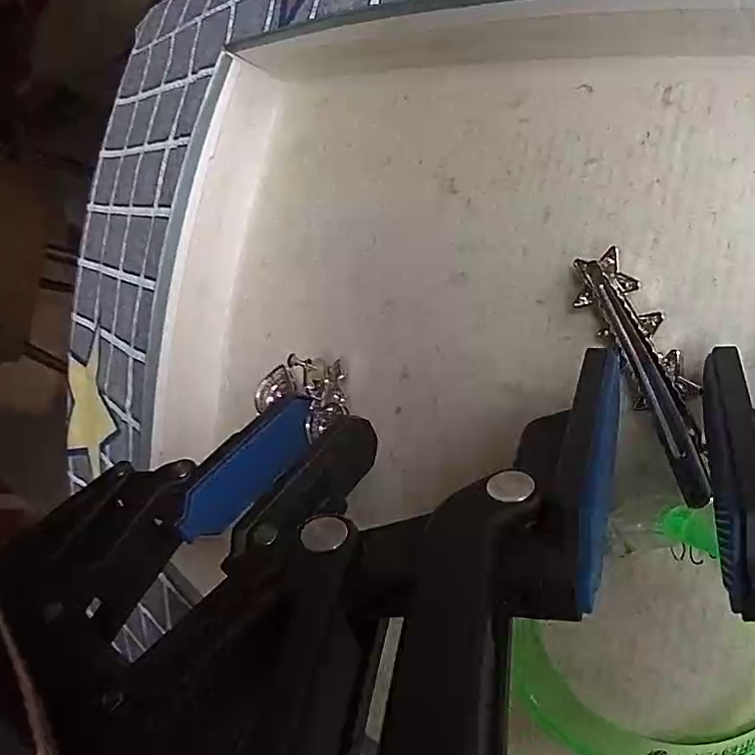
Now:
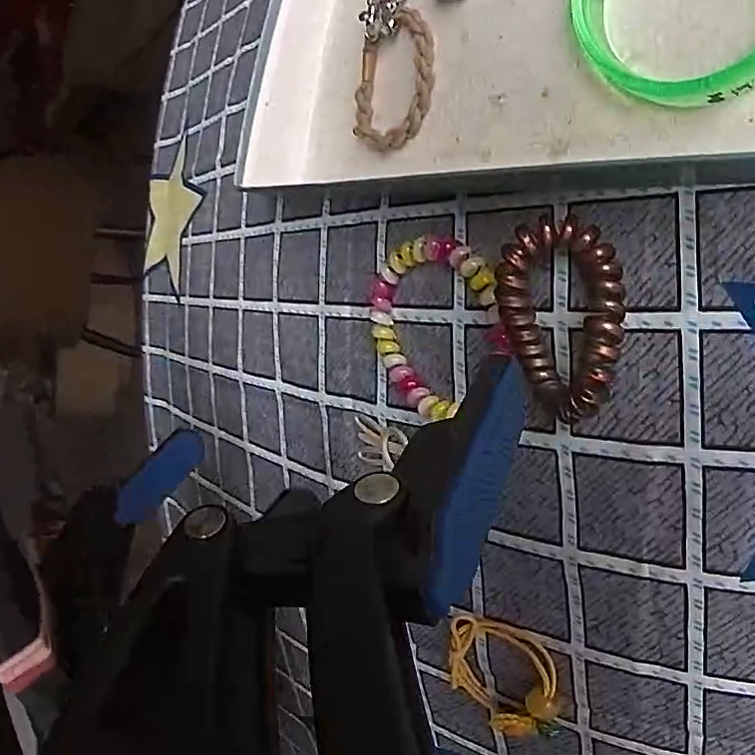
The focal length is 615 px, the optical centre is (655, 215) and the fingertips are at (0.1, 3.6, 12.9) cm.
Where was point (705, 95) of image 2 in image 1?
[642, 754]
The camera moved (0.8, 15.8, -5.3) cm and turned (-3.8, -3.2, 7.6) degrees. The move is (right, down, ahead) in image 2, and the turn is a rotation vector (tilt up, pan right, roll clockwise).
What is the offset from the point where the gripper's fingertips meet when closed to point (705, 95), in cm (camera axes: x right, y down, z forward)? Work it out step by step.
Same point in image 1: (642, 754)
Lens distortion: too large to triangulate
Depth: about 16.3 cm
Right of the camera = (x - centre x) * depth / focal length = (705 - 655) * 16.3 / 615 = 1.3 cm
Down from the camera = (y - centre y) * depth / focal length = (95 - 215) * 16.3 / 615 = -3.2 cm
Offset = (right, down, depth) - fingertips = (1.3, -3.2, 16.3) - (0.1, 3.6, 12.9) = (1.2, -6.8, 3.4) cm
Between the fingers? no
